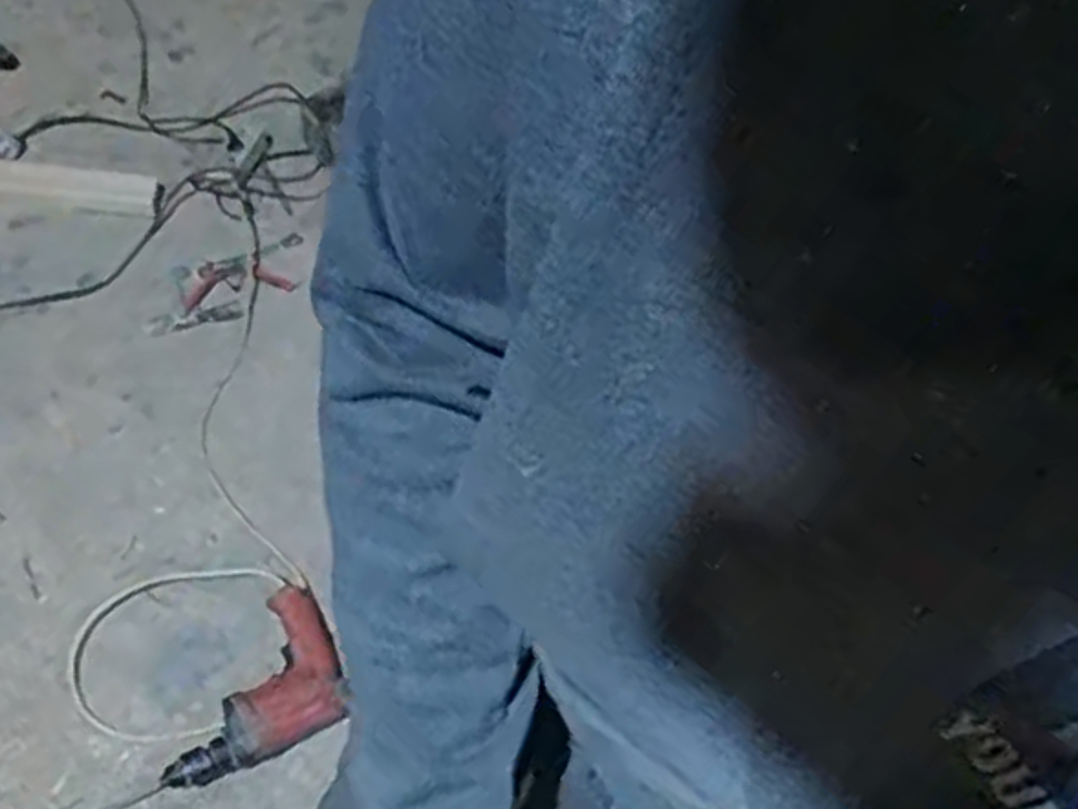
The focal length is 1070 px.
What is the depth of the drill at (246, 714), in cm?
138.3
